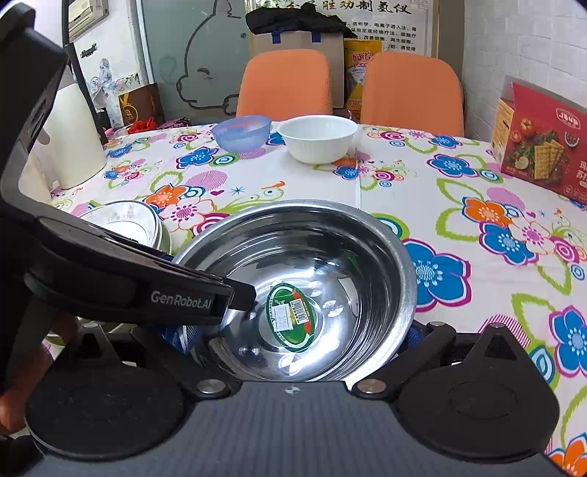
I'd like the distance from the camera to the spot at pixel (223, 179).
That's 36.1 centimeters.
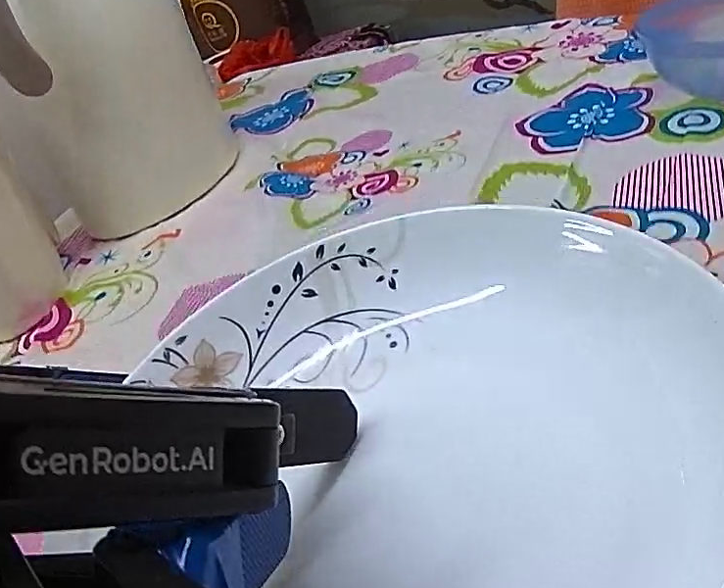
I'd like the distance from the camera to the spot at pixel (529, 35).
That's 52.1 centimeters.
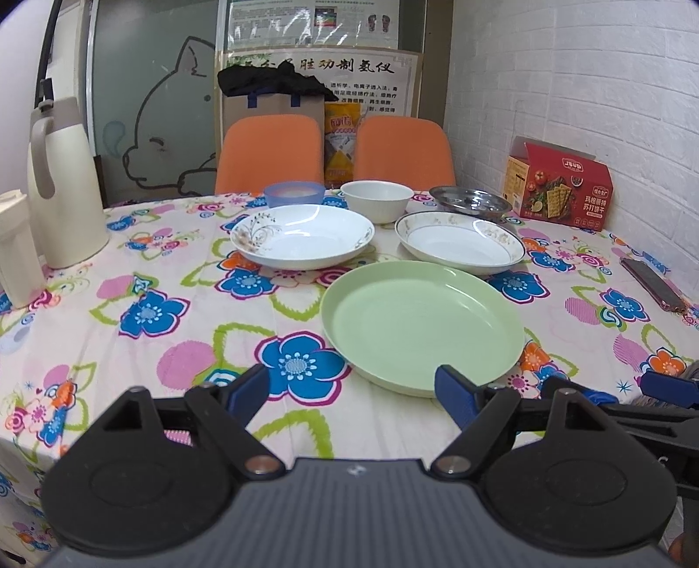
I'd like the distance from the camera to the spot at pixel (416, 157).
That's 105.5 centimeters.
